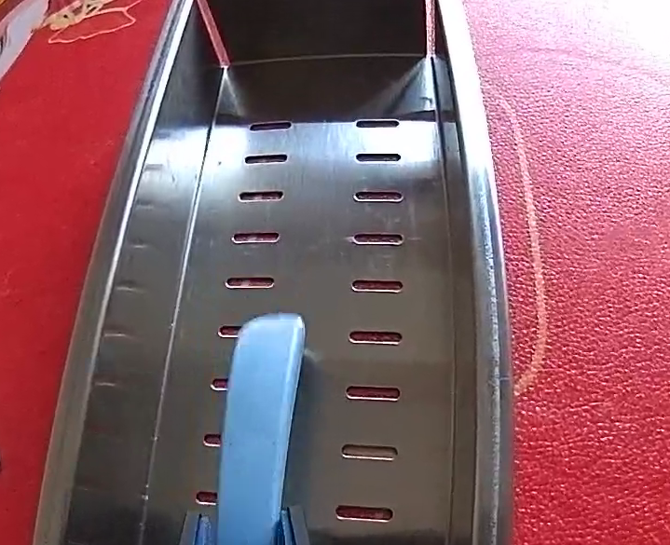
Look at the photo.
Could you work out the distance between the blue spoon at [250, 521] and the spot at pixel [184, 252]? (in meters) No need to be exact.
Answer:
0.09 meters
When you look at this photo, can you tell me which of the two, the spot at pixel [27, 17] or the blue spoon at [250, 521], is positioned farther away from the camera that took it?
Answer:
the spot at pixel [27, 17]
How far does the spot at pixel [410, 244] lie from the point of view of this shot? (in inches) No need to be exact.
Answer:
7 inches
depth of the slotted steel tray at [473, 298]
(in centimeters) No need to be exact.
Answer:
12 centimeters
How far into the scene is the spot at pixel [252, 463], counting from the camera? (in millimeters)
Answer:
119 millimeters
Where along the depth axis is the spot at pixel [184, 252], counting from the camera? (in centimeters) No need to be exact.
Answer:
17 centimeters
